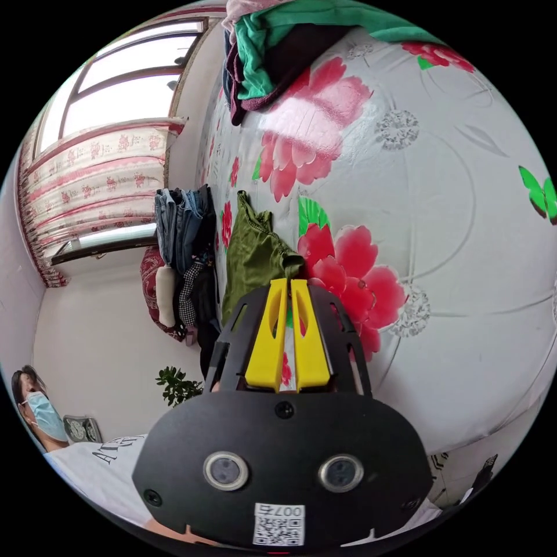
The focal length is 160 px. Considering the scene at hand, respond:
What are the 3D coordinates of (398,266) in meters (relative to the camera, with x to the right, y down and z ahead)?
(0.082, -0.011, 0.093)

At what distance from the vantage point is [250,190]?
301 mm

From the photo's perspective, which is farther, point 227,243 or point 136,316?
point 136,316

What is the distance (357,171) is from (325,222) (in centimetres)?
5.7

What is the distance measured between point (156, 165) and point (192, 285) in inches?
58.46

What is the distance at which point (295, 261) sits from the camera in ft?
0.604

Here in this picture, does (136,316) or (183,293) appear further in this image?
(136,316)

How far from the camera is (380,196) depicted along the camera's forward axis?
3.72 inches

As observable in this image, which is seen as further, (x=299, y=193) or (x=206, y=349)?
(x=206, y=349)

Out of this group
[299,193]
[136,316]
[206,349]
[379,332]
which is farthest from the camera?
[136,316]

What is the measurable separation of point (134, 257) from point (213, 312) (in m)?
1.930

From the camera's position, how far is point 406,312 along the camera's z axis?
9.0cm

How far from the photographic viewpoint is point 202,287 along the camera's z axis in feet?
2.827

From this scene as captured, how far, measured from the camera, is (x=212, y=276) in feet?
2.831

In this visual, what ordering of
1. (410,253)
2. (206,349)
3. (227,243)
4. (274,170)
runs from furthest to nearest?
(206,349) > (227,243) > (274,170) > (410,253)

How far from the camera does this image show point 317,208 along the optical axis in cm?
15.4

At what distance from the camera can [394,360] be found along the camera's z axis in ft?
0.313

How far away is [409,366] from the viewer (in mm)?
84

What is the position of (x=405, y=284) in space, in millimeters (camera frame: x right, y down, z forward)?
(86, 1, 89)

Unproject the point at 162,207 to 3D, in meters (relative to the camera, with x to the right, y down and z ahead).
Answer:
(-0.537, -0.352, 0.598)

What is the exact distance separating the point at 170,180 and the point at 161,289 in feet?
4.573

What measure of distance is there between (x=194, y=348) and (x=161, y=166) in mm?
1961

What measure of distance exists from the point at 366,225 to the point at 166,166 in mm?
2040
